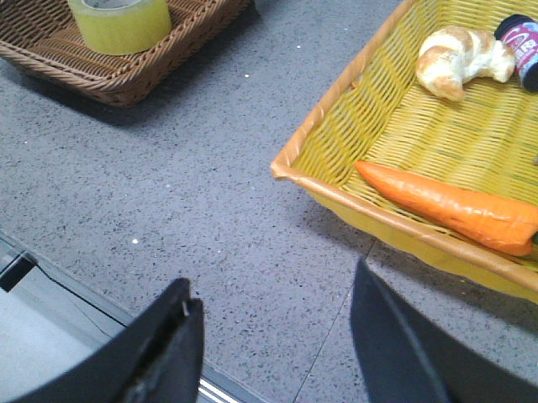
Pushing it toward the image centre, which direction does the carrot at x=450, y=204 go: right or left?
Left.

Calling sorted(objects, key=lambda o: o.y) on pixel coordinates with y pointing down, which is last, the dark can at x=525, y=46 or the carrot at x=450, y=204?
The carrot.

